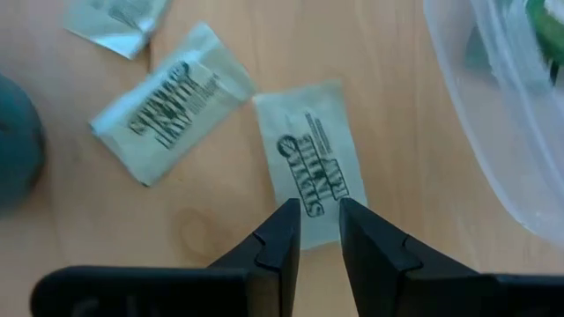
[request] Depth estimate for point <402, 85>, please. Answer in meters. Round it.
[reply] 0.11 meters
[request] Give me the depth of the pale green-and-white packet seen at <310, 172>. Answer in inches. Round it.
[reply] 4 inches
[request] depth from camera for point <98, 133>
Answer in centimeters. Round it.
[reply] 11 centimeters
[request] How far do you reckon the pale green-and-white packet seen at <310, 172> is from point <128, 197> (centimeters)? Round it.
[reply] 7 centimeters
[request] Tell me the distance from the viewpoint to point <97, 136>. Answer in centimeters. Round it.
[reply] 11 centimeters
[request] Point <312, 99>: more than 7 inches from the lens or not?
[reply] No
